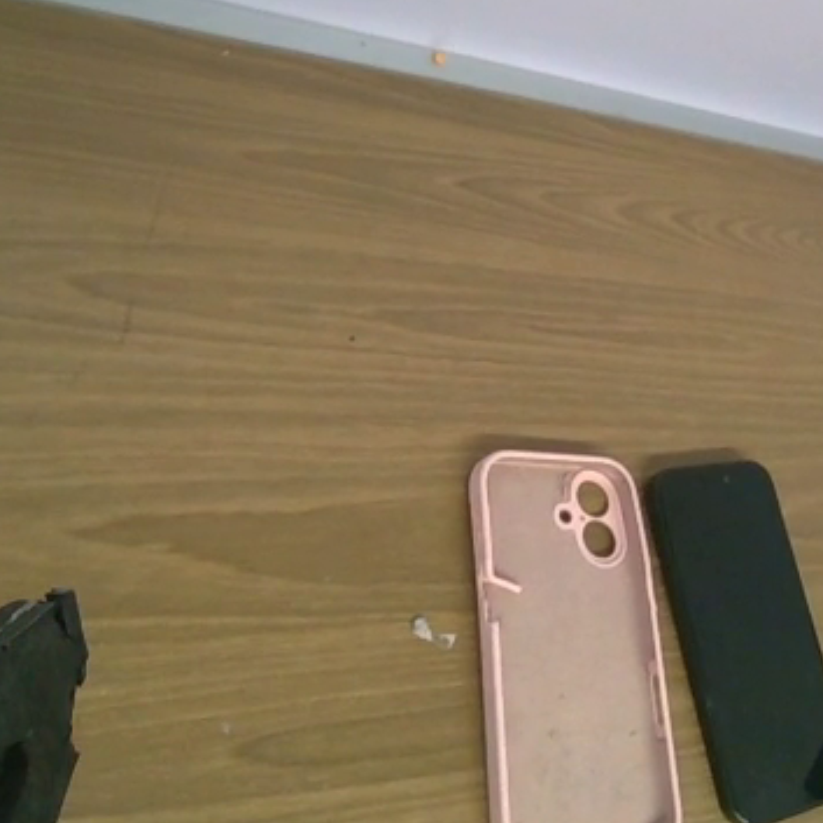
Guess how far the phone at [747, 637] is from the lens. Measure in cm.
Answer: That's 39.1 cm.
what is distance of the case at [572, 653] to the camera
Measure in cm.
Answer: Its depth is about 35.6 cm.
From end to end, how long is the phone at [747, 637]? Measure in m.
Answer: It measures roughly 0.146 m.
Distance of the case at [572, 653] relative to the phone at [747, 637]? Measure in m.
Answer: They're about 0.086 m apart.
